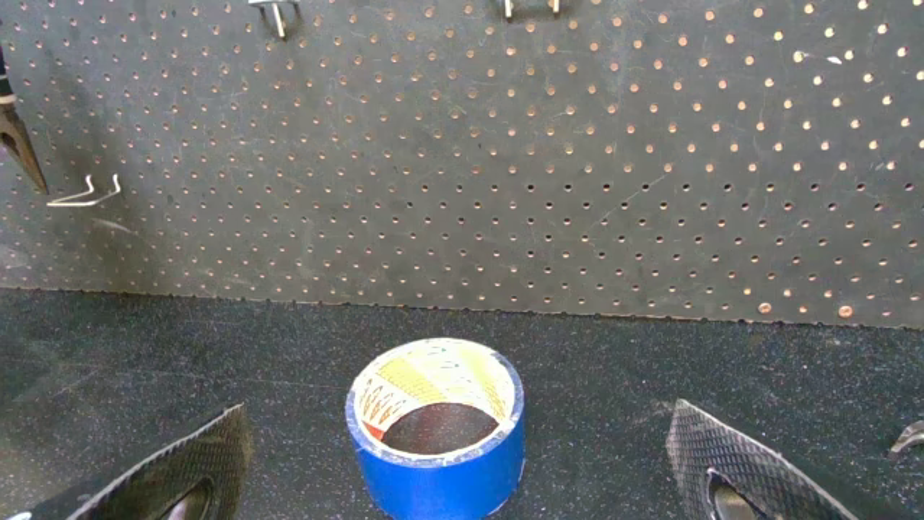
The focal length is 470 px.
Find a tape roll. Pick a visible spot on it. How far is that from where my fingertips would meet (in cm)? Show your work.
Where the fingertips would meet: pixel (461, 410), depth ~ 9.9 cm
Tape roll: pixel (435, 470), depth ~ 20.6 cm
Forward = object depth - fingertip depth = 20.6 - 9.9 = 10.7 cm
Right of the fingertips ~ -1.1 cm
Down from the fingertips ~ 5.9 cm
Total distance = sqrt(forward**2 + right**2 + down**2) = sqrt(10.7**2 + (-1.1)**2 + 5.9**2) = 12.3 cm
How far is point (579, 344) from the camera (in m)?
0.341
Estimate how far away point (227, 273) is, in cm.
41.8
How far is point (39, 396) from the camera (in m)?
0.340
